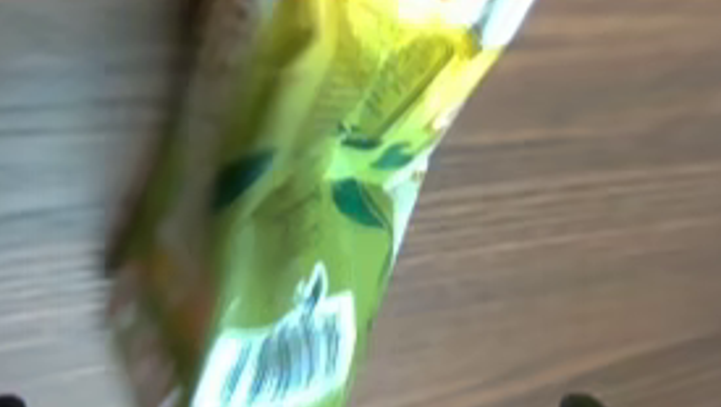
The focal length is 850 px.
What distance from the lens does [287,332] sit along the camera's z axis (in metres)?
0.156

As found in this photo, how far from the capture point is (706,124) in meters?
0.235

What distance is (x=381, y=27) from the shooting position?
0.430 feet

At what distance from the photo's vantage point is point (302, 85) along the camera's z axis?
0.421 feet

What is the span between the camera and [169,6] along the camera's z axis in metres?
0.164

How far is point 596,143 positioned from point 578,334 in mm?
76

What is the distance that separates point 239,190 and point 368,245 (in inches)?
1.73

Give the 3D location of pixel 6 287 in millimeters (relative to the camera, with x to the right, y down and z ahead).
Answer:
(-83, 20, 195)

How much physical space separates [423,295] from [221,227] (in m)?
0.113

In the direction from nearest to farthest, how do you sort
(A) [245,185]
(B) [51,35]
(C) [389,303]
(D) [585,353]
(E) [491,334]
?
(A) [245,185], (B) [51,35], (C) [389,303], (E) [491,334], (D) [585,353]

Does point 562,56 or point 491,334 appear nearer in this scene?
point 562,56

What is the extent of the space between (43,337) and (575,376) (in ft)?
0.563

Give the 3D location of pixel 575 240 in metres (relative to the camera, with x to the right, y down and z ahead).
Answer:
(0.060, 0.010, 0.248)

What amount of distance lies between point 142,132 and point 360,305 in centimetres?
5.9

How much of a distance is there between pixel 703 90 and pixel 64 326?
17.3 centimetres

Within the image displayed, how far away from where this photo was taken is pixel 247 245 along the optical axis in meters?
0.139

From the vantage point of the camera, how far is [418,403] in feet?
0.896

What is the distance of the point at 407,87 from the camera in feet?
0.473

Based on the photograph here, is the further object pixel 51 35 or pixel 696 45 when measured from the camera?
pixel 696 45

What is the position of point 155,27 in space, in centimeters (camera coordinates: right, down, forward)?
(-4.1, -3.5, 16.6)

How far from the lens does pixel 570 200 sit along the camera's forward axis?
237 mm

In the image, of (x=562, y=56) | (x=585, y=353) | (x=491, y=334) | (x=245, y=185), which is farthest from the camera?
(x=585, y=353)

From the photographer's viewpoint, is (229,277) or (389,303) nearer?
(229,277)
